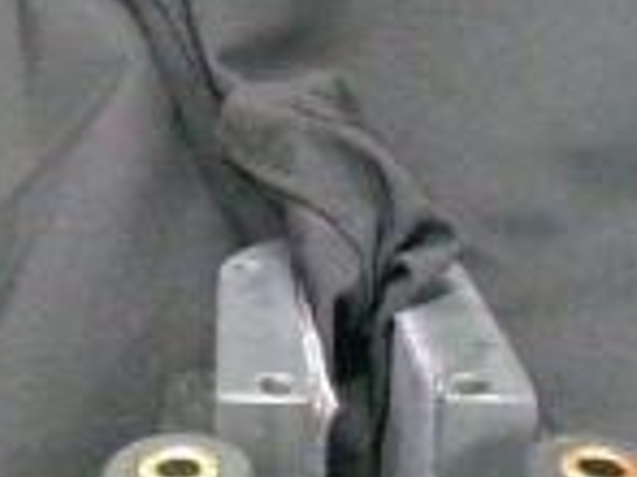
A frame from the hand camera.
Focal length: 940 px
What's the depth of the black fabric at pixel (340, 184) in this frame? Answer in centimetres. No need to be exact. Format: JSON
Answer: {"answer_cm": 10}
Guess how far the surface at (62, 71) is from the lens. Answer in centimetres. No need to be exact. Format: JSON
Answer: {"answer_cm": 14}
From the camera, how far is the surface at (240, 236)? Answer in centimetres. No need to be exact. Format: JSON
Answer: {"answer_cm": 12}
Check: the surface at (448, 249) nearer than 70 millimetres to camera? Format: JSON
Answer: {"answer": false}
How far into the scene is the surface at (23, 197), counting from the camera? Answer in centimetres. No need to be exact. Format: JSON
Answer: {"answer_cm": 12}
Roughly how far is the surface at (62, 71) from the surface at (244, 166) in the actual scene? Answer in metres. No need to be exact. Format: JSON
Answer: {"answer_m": 0.04}
